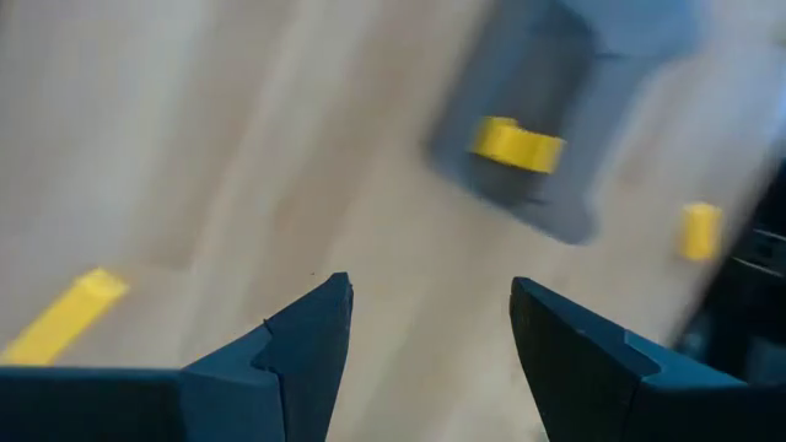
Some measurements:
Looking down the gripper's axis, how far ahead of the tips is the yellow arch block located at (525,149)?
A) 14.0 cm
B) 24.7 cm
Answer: B
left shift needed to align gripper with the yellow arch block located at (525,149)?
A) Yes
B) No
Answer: B
